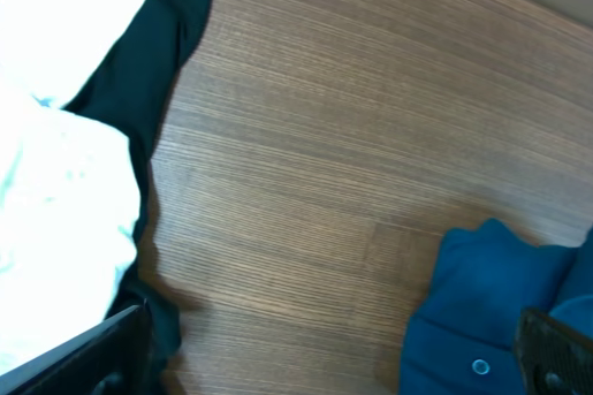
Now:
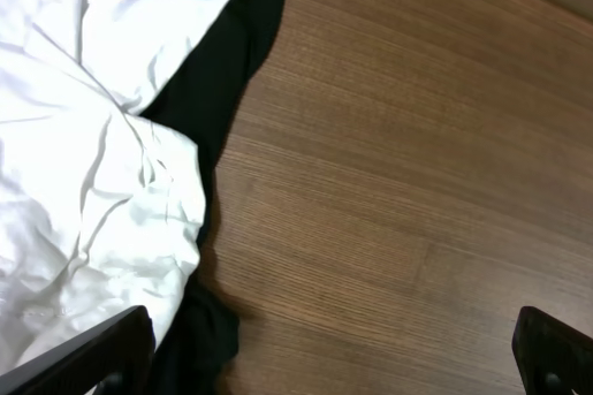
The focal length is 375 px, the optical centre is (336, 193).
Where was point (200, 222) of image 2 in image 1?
[136, 217]
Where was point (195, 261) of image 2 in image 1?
[132, 257]
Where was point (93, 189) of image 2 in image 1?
[14, 188]
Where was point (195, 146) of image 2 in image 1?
[126, 139]
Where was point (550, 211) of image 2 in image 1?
[494, 184]
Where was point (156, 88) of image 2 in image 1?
[81, 80]
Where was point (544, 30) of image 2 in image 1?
[480, 7]
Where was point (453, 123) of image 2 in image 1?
[394, 103]
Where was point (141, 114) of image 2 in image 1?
[64, 108]
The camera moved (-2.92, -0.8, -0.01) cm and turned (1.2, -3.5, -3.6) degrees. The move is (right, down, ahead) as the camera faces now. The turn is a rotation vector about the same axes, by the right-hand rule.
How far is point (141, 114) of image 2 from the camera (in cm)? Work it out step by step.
In image 1: (64, 108)
Lens distortion: small
With the camera's turn undone = (64, 108) rotated by (-1.2, 3.5, 3.6) degrees = (104, 104)
Disparity in x = 104 − 141 = -37 px
Pixels from centre = 104 − 336 = -232 px
Depth = (focal length × move right − pixels from centre × move ahead) / disparity = (375 × (-2.92) − (-232) × (-0.01)) / (-37) = (-1095 − 2.32) / (-37) = -1097.32 / (-37) = 29.7 cm
